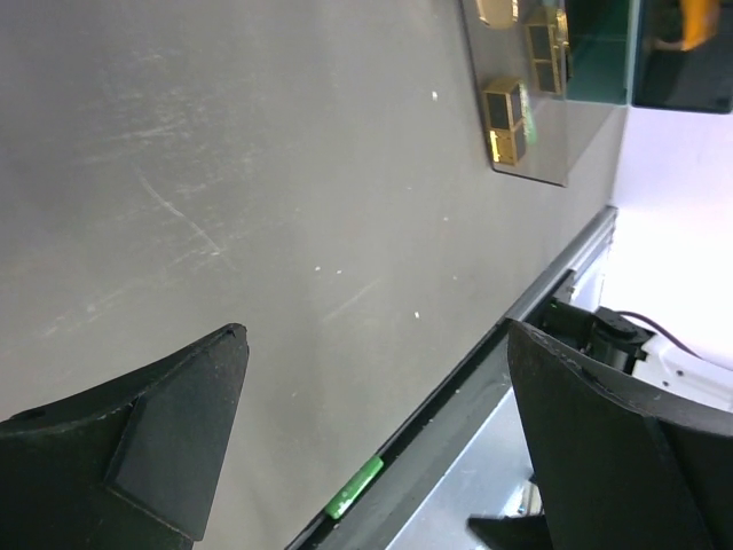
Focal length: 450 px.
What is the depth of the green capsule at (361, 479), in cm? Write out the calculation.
Physical span ≈ 6.9 cm
Edges: (330, 515), (380, 459)
Span in the image = √((380 − 330)² + (515 − 459)²) = 75 px
Depth = focal length × physical span / span in the image = 450 × 6.9 / 75 = 41.4 cm
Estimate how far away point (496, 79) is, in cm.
35.6
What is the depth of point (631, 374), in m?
0.574
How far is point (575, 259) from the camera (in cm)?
71.0
